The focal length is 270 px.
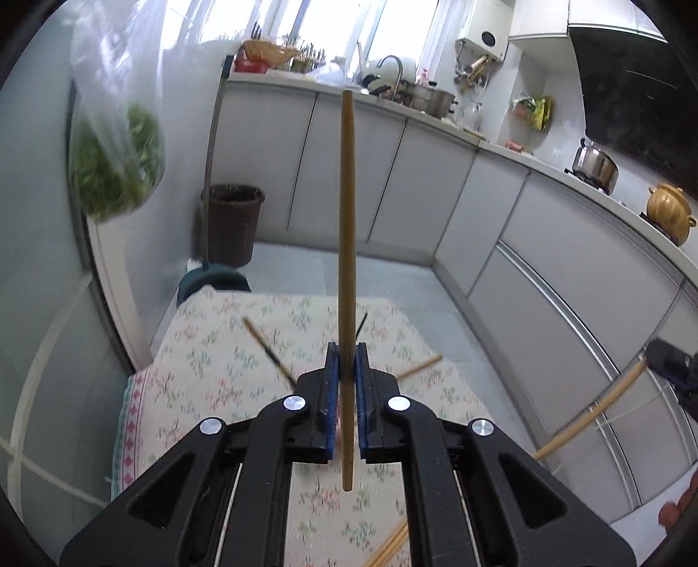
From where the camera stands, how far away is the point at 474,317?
1.10m

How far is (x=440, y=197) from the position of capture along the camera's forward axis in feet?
4.10

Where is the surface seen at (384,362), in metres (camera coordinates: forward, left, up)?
(0.492, -0.068, -0.145)

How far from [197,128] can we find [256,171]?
0.36 metres

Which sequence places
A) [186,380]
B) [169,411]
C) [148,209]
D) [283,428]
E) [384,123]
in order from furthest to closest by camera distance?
[384,123]
[148,209]
[186,380]
[169,411]
[283,428]

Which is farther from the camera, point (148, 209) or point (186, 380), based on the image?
point (148, 209)

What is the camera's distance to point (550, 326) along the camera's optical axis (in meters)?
0.70

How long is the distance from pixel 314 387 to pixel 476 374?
100.4cm

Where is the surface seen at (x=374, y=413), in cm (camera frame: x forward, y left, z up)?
(7.4, -0.8, -3.8)

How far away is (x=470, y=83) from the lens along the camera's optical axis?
1269 mm

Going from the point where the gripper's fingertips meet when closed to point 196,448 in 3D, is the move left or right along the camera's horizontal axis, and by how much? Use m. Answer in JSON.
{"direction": "left", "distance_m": 0.040}

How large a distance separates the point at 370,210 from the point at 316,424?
1247mm

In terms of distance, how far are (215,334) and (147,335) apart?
0.38 metres

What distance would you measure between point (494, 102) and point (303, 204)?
1417 millimetres

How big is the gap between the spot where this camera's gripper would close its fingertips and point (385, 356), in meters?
0.40

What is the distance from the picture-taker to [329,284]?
1.14 metres

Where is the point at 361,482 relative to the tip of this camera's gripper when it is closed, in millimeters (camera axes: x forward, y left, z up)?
(171, -18, -239)

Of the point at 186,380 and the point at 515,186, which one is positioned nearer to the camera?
the point at 186,380

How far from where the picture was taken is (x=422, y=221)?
4.340 ft

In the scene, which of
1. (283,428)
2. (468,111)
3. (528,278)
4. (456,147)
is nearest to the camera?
(283,428)

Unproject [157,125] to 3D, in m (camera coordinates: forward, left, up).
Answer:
(0.157, 0.165, 0.139)

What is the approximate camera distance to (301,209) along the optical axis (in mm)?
1189

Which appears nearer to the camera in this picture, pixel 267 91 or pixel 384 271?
pixel 267 91

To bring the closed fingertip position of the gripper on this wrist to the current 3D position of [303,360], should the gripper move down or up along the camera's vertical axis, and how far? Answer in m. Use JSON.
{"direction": "down", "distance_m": 0.095}

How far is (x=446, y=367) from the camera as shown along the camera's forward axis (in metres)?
0.53

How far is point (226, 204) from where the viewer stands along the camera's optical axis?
2.779 feet

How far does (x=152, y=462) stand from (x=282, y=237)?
3.731 ft
